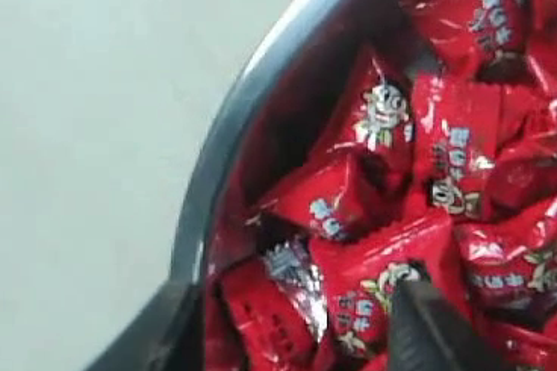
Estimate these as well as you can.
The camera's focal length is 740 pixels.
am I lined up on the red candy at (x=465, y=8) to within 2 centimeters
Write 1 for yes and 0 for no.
0
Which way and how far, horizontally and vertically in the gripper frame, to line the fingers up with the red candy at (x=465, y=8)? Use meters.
right 0.039, up 0.039
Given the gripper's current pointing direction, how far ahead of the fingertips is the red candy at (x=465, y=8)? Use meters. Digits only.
0.069
